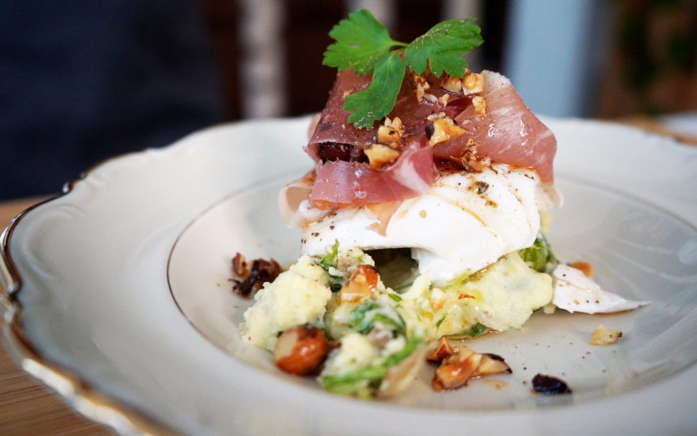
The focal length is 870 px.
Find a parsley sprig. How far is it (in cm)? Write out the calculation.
Position in the image: (388, 62)
Endpoints: (324, 63), (480, 37)
Size in pixels = sqrt((480 - 324)**2 + (63 - 37)**2) = 158 px
Physical size ~ 4.4 cm
Depth = focal length * physical size / size in pixels = 870 * 4.4 / 158 = 24.2 cm
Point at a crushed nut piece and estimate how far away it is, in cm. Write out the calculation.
Position in the image: (465, 367)
Endpoints: (434, 375), (503, 360)
Size in pixels = sqrt((503 - 434)**2 + (375 - 360)**2) = 71 px
Physical size ~ 1.8 cm
Depth = focal length * physical size / size in pixels = 870 * 1.8 / 71 = 22.1 cm
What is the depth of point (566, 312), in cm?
25.0
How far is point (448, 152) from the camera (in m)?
0.24
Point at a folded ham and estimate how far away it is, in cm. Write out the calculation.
Position in the image: (416, 154)
Endpoints: (313, 157), (546, 126)
Size in pixels = sqrt((546 - 313)**2 + (157 - 126)**2) = 235 px
Physical size ~ 6.6 cm
Depth = focal length * physical size / size in pixels = 870 * 6.6 / 235 = 24.4 cm
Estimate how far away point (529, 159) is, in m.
0.25
